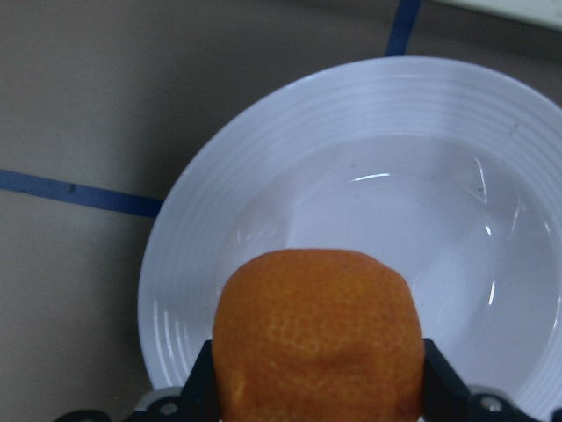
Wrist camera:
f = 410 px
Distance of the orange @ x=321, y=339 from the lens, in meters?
roughly 0.120 meters
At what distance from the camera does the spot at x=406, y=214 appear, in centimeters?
roughly 19.7 centimeters
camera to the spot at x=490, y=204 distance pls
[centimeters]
roughly 18.9 centimeters
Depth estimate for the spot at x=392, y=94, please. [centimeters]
roughly 16.3 centimeters
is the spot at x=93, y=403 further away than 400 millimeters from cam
no
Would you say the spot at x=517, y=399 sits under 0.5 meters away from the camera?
yes
